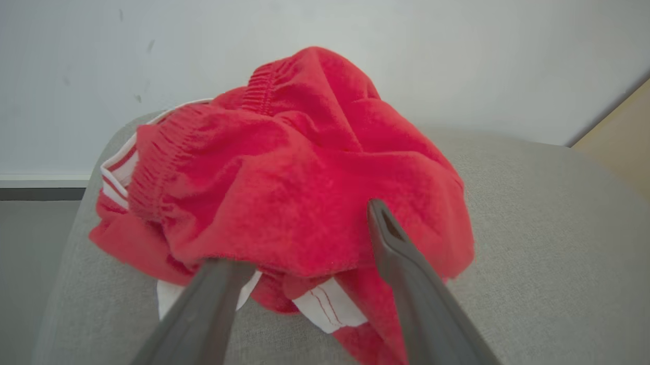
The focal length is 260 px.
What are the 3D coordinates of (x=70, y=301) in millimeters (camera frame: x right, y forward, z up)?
(-160, 145, -74)

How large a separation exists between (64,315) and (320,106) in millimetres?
197

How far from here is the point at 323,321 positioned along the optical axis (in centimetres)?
13.1

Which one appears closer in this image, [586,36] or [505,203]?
[505,203]

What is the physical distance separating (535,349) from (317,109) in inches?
9.07

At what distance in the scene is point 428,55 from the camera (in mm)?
446

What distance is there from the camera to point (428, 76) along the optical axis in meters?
0.476

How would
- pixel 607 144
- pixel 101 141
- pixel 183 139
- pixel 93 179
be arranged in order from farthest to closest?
1. pixel 607 144
2. pixel 101 141
3. pixel 93 179
4. pixel 183 139

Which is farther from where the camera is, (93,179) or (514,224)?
(514,224)

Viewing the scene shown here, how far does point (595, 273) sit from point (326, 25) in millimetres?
456

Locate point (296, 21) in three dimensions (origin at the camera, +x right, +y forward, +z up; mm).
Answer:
(-41, 374, 231)

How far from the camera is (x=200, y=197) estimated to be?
9.3 centimetres

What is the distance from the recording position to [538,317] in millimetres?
190

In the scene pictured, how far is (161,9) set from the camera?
12.94 inches

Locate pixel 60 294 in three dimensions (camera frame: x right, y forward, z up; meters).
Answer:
(-0.173, 0.151, -0.073)

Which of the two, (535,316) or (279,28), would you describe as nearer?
(535,316)

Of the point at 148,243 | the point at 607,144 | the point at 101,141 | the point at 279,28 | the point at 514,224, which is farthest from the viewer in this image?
the point at 607,144

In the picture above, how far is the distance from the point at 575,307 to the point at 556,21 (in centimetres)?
49.6

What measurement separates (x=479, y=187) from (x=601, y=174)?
0.369 m

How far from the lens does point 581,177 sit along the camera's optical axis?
408mm

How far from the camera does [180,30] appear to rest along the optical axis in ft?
1.152

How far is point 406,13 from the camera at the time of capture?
0.393 m

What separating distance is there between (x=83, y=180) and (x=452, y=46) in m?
0.718
